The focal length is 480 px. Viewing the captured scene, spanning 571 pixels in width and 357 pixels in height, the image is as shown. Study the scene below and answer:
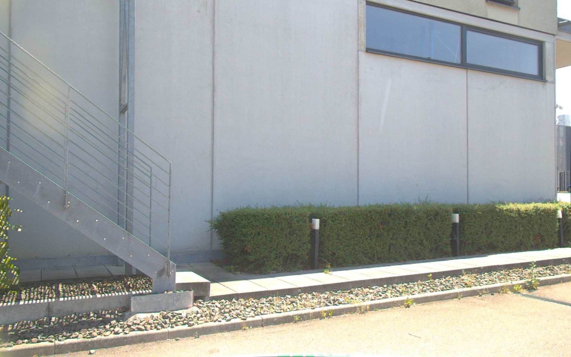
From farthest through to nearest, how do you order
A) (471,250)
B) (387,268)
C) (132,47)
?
(471,250), (387,268), (132,47)

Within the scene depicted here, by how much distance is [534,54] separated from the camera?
1213cm

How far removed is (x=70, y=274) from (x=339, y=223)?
3.85 meters

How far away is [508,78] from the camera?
11107 mm

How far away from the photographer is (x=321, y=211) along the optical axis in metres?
7.49

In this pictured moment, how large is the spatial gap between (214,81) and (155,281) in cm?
360

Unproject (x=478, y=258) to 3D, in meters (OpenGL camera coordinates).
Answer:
(3.24, -1.34, -8.23)

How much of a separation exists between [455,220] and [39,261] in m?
6.76

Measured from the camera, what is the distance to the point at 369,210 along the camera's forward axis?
7636mm

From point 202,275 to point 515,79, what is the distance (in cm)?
891

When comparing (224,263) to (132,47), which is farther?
(224,263)

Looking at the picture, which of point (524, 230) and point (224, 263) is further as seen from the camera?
point (524, 230)

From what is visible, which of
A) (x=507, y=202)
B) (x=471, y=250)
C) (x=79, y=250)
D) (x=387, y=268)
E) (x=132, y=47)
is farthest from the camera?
(x=507, y=202)

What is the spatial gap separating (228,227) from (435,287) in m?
3.07

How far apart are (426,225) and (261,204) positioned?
283cm

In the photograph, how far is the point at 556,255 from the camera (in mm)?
8409

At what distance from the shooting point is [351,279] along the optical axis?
6.39m

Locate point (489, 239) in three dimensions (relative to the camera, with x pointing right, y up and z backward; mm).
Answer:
(3711, -1131, -8951)

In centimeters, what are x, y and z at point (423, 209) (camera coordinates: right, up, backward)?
(227, -56, -820)

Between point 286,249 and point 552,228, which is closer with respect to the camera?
point 286,249

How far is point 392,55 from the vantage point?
9.51 metres

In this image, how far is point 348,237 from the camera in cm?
753

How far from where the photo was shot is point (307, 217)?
282 inches
